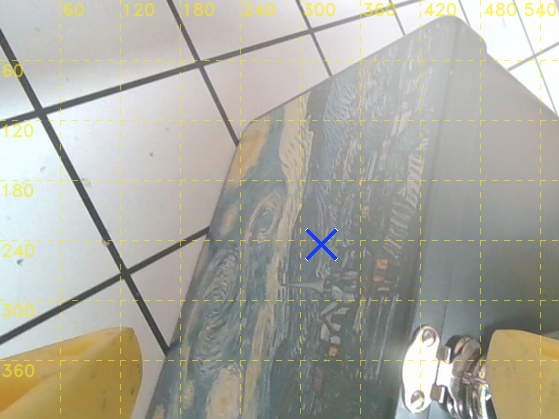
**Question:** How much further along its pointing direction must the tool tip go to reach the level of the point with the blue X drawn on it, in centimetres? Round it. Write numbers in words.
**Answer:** eight centimetres

